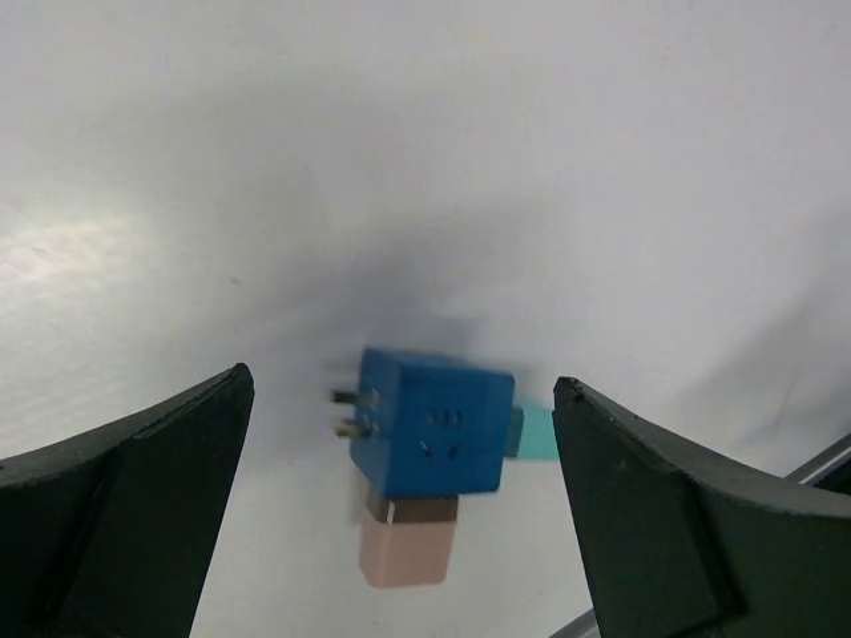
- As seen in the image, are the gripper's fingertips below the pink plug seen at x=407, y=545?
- No.
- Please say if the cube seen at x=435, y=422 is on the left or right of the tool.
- Right, judging by the image.
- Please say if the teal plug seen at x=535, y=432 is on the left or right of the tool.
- Right, judging by the image.
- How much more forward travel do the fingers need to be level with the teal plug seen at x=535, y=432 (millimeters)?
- Something like 43 mm.
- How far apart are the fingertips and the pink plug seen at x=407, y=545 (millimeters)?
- 123 mm from the fingertips.
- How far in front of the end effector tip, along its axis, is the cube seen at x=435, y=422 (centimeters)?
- That'd be 3.1 cm.
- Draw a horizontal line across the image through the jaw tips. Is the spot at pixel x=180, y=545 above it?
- No.
